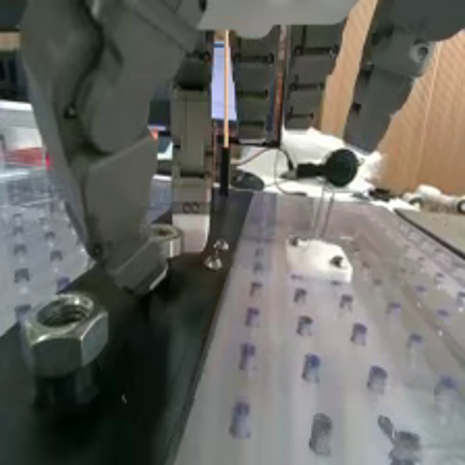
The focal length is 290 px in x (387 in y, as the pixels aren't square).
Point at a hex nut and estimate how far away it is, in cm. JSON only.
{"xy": [63, 337], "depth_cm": 6.8}
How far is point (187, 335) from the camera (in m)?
0.11
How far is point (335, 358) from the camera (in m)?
0.11
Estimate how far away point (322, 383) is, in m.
0.10
